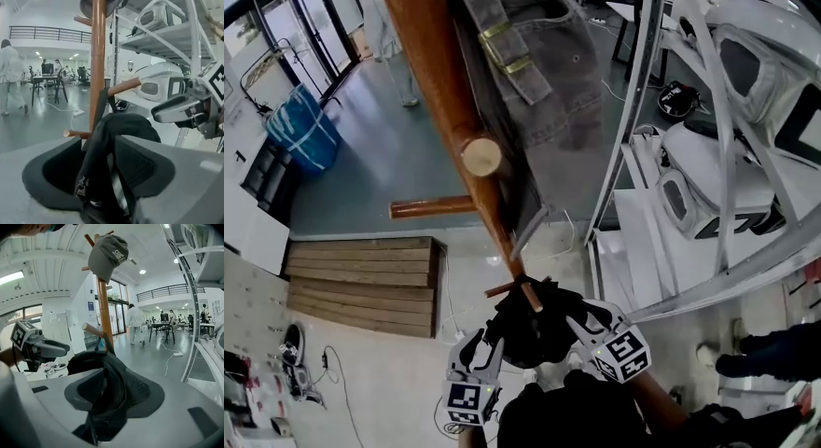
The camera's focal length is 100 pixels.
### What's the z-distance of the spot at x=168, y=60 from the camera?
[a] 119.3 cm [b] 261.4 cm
[a] 119.3 cm

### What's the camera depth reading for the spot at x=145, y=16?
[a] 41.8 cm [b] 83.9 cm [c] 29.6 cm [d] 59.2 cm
[a] 41.8 cm

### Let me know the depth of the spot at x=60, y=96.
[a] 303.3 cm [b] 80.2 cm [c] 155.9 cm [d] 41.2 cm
[a] 303.3 cm

